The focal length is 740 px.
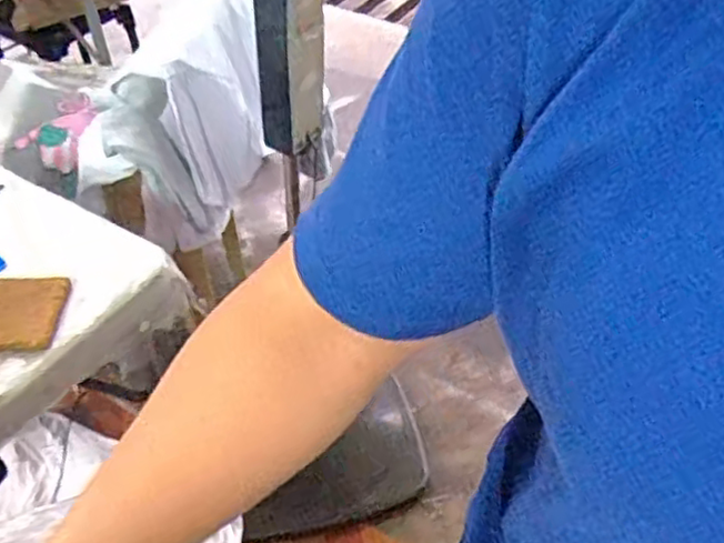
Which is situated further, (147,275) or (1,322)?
(147,275)

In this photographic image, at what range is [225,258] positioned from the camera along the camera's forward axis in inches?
70.84

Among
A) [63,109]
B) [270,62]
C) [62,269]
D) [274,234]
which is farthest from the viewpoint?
[274,234]

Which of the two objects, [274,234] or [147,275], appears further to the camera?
[274,234]

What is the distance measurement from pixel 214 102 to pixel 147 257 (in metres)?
0.380

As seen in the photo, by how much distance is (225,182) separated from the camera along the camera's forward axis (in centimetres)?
123.3

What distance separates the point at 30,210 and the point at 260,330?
59.9cm

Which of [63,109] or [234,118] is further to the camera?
[63,109]

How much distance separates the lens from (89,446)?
4.523ft

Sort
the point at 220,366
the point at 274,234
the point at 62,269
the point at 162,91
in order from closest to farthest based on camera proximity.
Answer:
the point at 220,366 → the point at 62,269 → the point at 162,91 → the point at 274,234

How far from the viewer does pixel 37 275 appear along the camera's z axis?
2.601 ft

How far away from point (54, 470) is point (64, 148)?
572 mm

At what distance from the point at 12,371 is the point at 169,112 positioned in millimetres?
507

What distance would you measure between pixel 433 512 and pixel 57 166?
0.951 metres

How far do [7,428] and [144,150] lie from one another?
47.6 centimetres

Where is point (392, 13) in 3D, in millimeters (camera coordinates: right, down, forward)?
(110, -951, 2797)

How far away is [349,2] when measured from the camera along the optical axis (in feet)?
9.229

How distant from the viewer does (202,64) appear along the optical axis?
1076 millimetres

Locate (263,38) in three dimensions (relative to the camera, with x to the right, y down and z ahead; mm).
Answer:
(-121, -285, 919)

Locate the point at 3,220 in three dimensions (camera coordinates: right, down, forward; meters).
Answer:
(-0.415, -0.059, 0.851)

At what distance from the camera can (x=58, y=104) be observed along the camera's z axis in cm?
137.1

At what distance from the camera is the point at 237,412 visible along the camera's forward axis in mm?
367

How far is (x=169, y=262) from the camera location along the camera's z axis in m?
0.822
